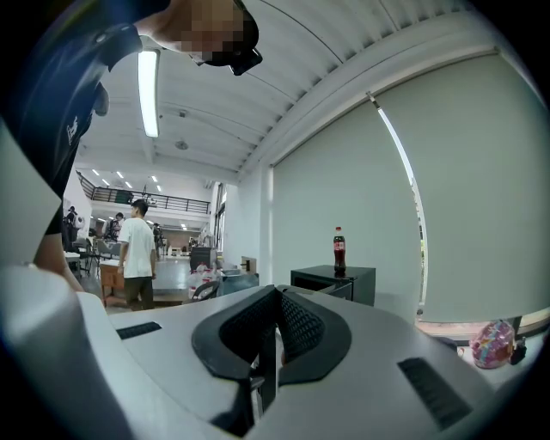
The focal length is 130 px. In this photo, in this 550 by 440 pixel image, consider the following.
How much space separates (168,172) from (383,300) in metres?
3.794

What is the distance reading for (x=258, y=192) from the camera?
205.6cm

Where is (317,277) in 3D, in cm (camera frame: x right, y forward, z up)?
(19.5, 57.8, -26.5)

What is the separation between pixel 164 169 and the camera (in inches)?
82.74

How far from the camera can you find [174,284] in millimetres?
2226

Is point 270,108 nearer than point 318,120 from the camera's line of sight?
No

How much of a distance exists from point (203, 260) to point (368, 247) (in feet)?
9.899

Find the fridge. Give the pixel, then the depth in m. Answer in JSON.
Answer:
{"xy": [335, 279], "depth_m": 0.488}

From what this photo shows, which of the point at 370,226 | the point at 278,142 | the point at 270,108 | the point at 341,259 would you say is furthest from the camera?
the point at 278,142

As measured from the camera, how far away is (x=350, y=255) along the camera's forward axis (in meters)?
0.988

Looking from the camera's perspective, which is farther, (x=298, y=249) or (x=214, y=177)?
(x=214, y=177)

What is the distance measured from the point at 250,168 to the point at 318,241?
1943mm

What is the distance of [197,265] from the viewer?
2.552 meters

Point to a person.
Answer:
(137, 250)

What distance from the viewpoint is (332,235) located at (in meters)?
1.150

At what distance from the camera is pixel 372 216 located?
0.872 metres

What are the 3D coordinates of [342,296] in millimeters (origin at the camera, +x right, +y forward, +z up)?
(238, 404, -270)

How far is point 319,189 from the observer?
131.9 centimetres

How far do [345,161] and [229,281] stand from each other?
1859 mm
